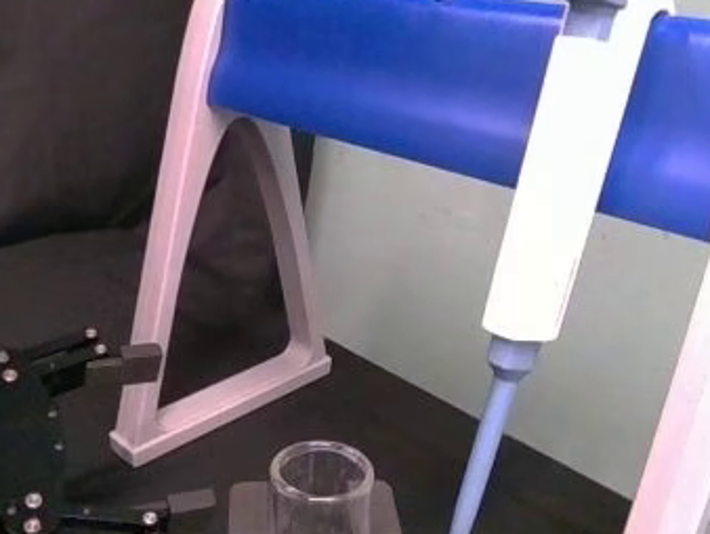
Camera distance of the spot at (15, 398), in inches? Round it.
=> 13 inches
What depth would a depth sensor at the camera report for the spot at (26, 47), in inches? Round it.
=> 27 inches
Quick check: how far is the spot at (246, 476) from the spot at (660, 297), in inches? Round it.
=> 18 inches
